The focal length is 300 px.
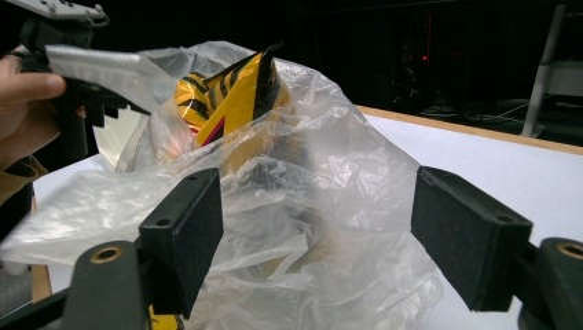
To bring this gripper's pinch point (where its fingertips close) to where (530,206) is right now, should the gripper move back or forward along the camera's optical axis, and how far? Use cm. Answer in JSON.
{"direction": "forward", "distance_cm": 18.6}

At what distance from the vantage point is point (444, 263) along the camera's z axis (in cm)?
8.5

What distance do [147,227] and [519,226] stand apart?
8.1cm

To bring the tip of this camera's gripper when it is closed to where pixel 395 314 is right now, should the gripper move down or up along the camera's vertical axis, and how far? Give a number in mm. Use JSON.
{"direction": "down", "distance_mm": 106}

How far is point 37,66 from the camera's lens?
0.266 meters

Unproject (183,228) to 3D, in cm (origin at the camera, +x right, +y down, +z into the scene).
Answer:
(-2.5, 1.5, 7.0)

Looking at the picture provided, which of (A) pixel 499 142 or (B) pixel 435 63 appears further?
(B) pixel 435 63

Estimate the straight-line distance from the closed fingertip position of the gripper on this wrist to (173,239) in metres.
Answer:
0.059

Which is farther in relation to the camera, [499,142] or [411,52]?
[411,52]

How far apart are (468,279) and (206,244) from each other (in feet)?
0.230

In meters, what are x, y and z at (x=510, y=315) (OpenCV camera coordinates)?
(0.161, 0.111, 0.218)

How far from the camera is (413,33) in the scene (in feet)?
6.121

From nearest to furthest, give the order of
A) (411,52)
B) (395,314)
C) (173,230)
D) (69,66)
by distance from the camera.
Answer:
(173,230) < (395,314) < (69,66) < (411,52)

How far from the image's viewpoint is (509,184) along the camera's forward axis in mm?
329

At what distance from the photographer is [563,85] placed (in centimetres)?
134.2

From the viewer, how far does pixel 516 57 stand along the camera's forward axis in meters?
1.658

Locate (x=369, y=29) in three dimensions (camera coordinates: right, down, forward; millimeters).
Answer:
(423, -731, 1610)

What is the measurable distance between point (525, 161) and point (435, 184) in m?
0.360

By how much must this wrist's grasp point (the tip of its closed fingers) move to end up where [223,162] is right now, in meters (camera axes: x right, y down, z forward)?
(-0.047, -0.008, 0.056)

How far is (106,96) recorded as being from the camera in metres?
0.276

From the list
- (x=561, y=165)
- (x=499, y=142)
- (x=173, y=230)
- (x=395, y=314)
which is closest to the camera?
(x=173, y=230)

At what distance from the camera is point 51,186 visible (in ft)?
1.714

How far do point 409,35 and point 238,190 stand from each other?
2.012 m

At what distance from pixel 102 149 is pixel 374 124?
1.635 ft

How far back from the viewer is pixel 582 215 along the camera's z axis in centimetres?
28.0

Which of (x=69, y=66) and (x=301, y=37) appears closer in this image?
(x=69, y=66)

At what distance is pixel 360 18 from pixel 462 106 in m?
0.841
